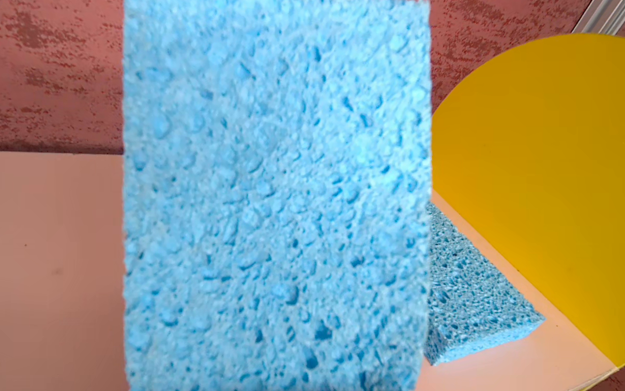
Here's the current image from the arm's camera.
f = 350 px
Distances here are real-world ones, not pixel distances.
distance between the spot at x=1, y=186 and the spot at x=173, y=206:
6 in
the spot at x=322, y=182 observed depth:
3 in
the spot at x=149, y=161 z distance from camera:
3 in
